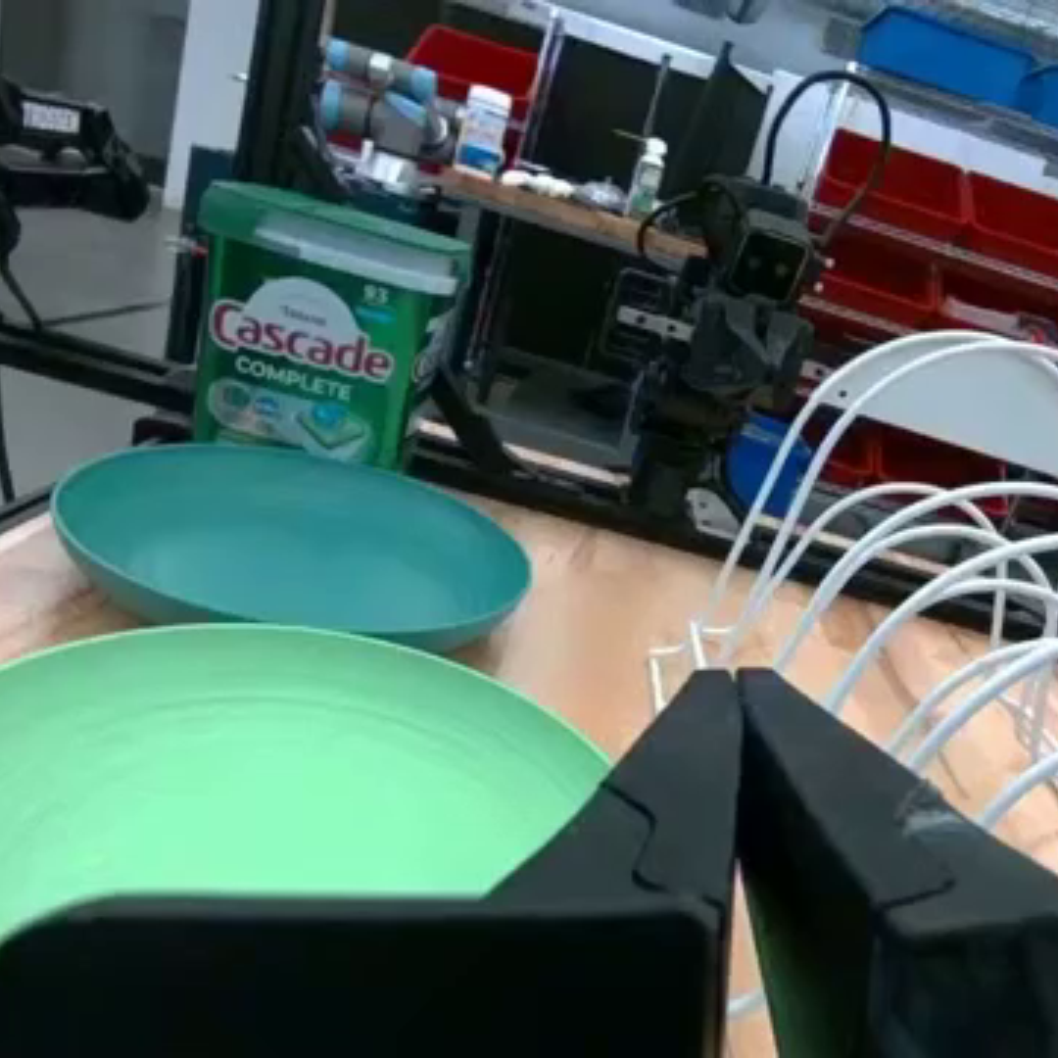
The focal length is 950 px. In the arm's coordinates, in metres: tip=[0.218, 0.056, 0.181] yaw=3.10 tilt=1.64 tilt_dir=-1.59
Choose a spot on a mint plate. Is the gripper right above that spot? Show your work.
Mint plate: at (192, 824)
Going straight down, the gripper lands: below the picture
Error right in the picture ≈ -0.134 m
Error up in the picture ≈ 0.198 m
Picture right, in the arm's axes = (cos(yaw), sin(yaw)) = (cos(3.10), sin(3.10)) = (-0.999, 0.042)
Picture up, in the arm's axes = (-sin(yaw), cos(yaw)) = (-0.042, -0.999)
Move = error right * picture right + error up * picture up = -0.134 * (-0.999, 0.042) + 0.198 * (-0.042, -0.999) = (0.126, -0.203) m
Target = tip + move = (0.218, 0.056) + (0.126, -0.203) = (0.344, -0.147) m
Distance to move = sqrt(0.126^2 + (-0.203)^2) = 0.239 m
Lined up (within 0.02 m)? 0.239 >= 0.02, so no
